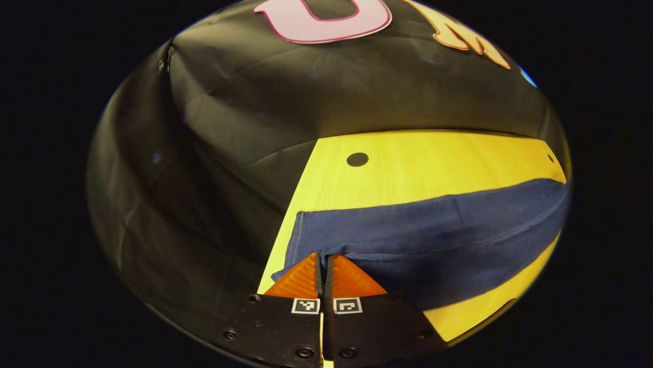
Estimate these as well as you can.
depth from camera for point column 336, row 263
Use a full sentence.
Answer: From where the picture was taken, point column 336, row 263 is about 115 millimetres away.
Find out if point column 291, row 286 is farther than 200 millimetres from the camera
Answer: Nope
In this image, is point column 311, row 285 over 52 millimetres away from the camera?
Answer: Yep
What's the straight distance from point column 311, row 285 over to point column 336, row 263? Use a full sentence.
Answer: In the real scene, point column 311, row 285 and point column 336, row 263 are separated by 33 millimetres, point to point.
